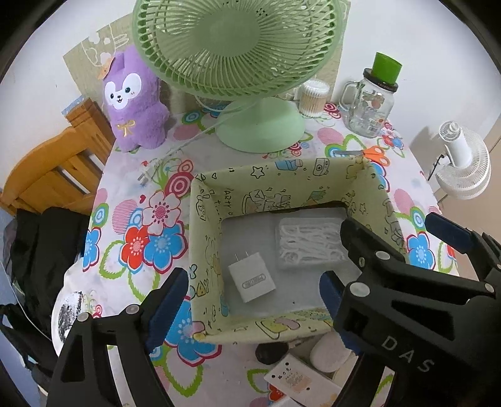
closest to lens, the purple plush toy or the white oval case: the white oval case
closest to lens, the white plug adapter or the pale green fabric storage box: the pale green fabric storage box
estimated width of the white plug adapter: 4 centimeters
